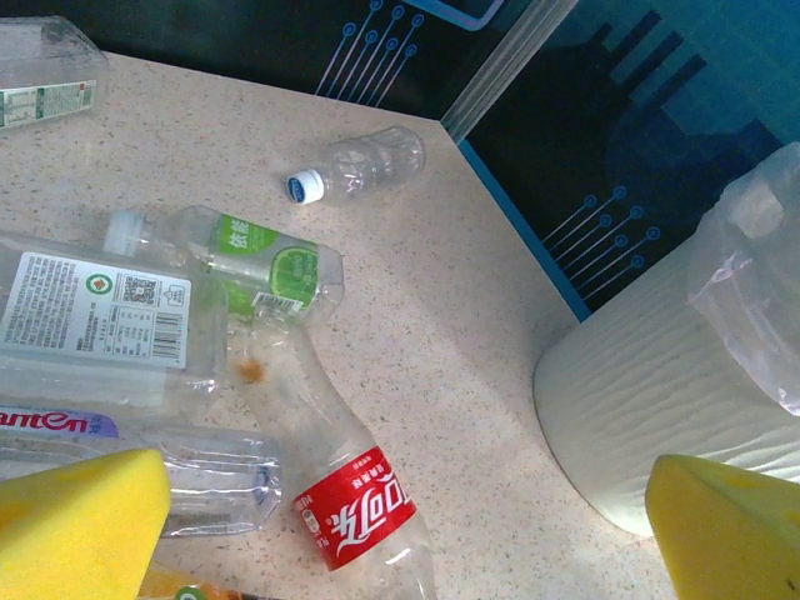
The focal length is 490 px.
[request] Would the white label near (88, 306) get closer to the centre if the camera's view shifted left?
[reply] yes
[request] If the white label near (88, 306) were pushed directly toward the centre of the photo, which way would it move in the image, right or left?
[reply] right
